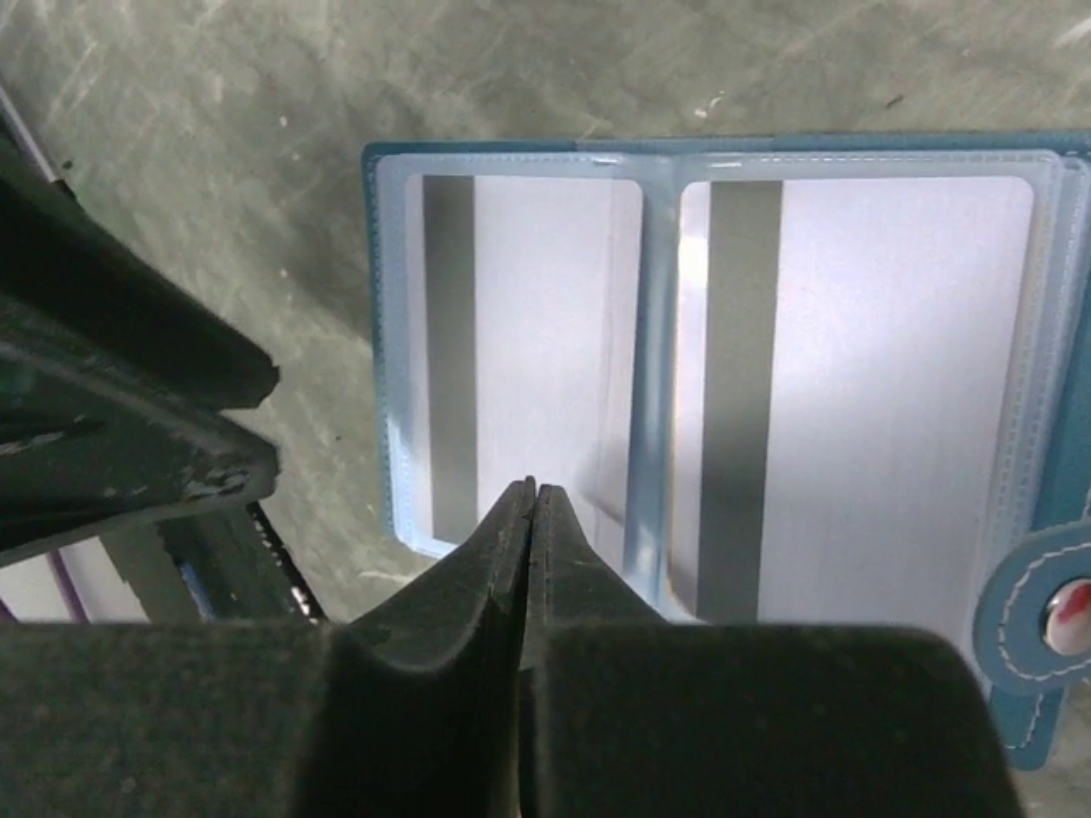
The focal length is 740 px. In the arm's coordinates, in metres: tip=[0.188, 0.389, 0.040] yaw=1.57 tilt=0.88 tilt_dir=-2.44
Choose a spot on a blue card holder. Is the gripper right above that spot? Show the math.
Blue card holder: pixel (1090, 587)
Going straight down, the gripper lands at: (581, 478)
Error right in the image ≈ 0.091 m
Error up in the image ≈ 0.012 m, after correcting for the viewing angle (in raw pixels, the point is below the landing spot)
Image right, in the arm's axes = (cos(yaw), sin(yaw)) = (cos(1.57), sin(1.57)) = (0.001, 1.000)
Image up, in the arm's axes = (-sin(yaw), cos(yaw)) = (-1.000, 0.001)
Move = error right * image right + error up * image up = 0.091 * (0.001, 1.000) + 0.012 * (-1.000, 0.001) = (-0.012, 0.091) m
New position = tip + move = (0.188, 0.389) + (-0.012, 0.091) = (0.176, 0.480) m
Distance to move = sqrt((-0.012)^2 + 0.091^2) = 0.092 m
Lined up (within 0.02 m)? 0.092 >= 0.02, so no
